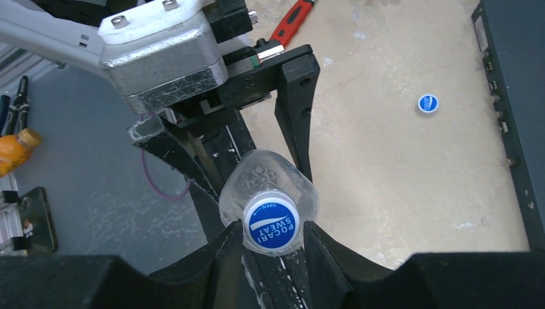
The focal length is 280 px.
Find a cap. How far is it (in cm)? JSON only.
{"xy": [271, 215], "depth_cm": 14.4}
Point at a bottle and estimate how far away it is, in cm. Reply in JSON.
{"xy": [269, 194], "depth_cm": 14.9}
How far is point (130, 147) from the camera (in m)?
0.565
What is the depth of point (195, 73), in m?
0.108
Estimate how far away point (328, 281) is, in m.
0.078
